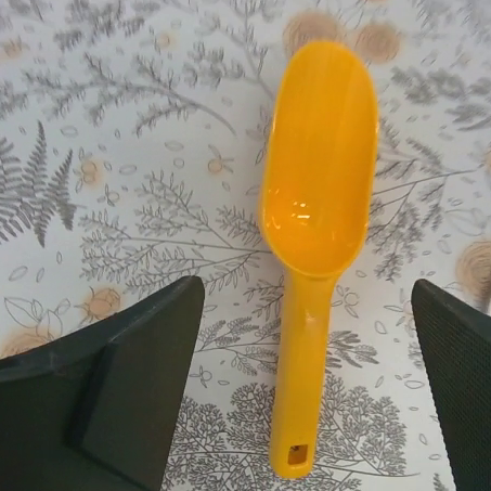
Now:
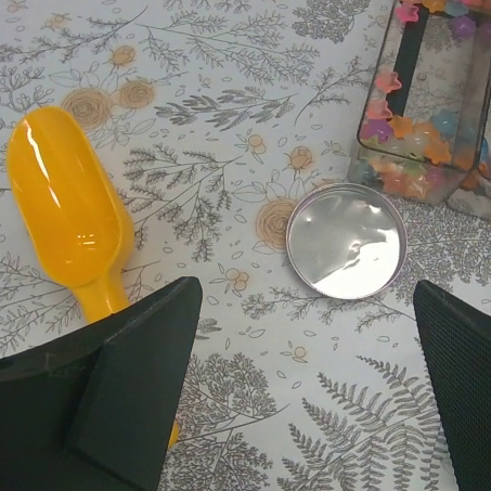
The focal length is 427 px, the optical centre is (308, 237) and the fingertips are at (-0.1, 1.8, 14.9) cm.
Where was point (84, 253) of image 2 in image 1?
[295, 226]
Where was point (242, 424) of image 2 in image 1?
[363, 471]
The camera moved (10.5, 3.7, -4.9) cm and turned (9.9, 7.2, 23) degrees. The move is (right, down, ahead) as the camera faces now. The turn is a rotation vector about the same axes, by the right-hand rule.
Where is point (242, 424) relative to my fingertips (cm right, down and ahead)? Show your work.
In image 1: (363, 471)
Lens distortion: small
With the camera's turn undone = (363, 471) rotated by (-9.9, -7.2, -23) degrees = (423, 534)
Disparity in x = 423 - 242 = 181 px
Pixels from centre = 423 - 308 = 115 px
Depth = (focal length × move right - pixels from centre × move ahead) / disparity = (427 × 10.5 - 115 × (-4.9)) / 181 = (4483.5 - (-563.5)) / 181 = 5047 / 181 = 27.9 cm
Right of the camera = (x - centre x) × depth / focal length = (242 - 308) × 27.9 / 427 = -4.3 cm
Down from the camera = (y - centre y) × depth / focal length = (424 - 237) × 27.9 / 427 = 12.2 cm
From the fingertips = (right, down, depth) - fingertips = (-4.3, 12.2, 27.9) - (-0.1, 1.8, 14.9) = (-4.2, 10.4, 13.0) cm
Would the fingertips close on that exact spot? no
